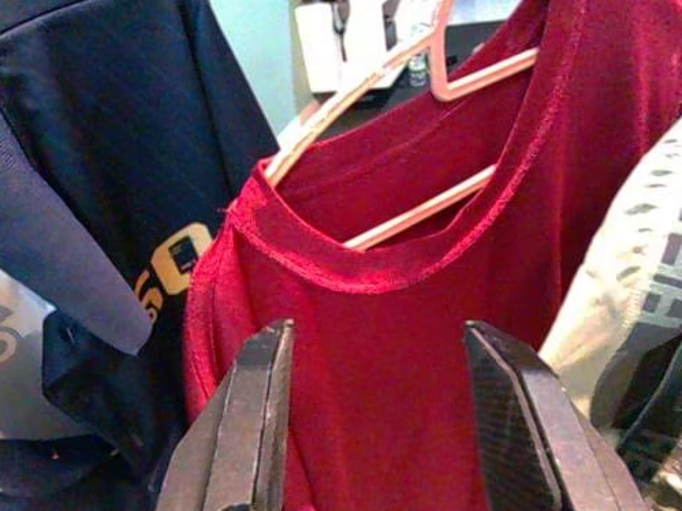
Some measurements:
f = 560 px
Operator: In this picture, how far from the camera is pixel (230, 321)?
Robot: 9.7 in
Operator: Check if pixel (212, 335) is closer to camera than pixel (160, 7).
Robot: Yep
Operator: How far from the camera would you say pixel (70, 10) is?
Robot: 10.2 in
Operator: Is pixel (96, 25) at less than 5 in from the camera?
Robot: Nope
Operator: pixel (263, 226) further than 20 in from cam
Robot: Nope
